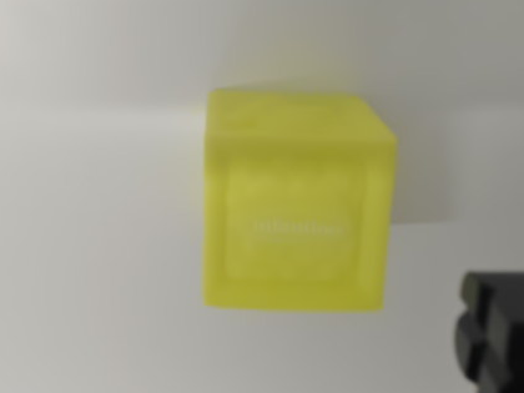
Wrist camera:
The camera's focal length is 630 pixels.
[INFO] the small translucent yellow cube physical width: 5.3 centimetres
